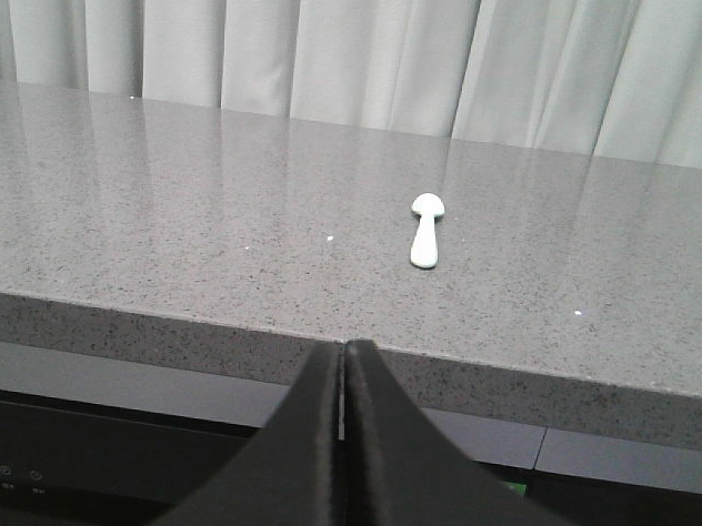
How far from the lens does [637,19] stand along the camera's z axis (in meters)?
0.821

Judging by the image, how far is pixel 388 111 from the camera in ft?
2.997

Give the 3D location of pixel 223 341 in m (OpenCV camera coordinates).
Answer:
(-0.080, 0.049, 0.349)

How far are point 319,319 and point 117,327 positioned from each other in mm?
128

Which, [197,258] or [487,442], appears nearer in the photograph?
[487,442]

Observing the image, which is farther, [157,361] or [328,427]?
[157,361]

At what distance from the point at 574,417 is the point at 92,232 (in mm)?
373

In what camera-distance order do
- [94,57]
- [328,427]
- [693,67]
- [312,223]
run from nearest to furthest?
[328,427] < [312,223] < [693,67] < [94,57]

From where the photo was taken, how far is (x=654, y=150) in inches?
35.16

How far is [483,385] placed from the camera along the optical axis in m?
0.344

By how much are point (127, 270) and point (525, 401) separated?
0.279 meters

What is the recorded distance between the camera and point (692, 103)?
879mm

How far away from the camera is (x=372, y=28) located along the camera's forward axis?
2.858ft

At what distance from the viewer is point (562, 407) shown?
1.131 ft

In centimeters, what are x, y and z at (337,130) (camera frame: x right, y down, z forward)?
(-2.3, -21.2, 87.6)

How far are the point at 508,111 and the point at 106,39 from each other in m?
0.677

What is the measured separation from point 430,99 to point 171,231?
573 mm

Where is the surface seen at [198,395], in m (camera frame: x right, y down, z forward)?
(-0.103, 0.089, 0.377)

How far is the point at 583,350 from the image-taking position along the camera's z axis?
1.193 ft

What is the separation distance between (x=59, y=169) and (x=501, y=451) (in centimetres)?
49.6

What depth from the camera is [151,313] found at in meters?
0.346

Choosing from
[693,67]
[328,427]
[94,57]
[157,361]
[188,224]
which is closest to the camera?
[328,427]

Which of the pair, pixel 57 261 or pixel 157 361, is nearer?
pixel 157 361
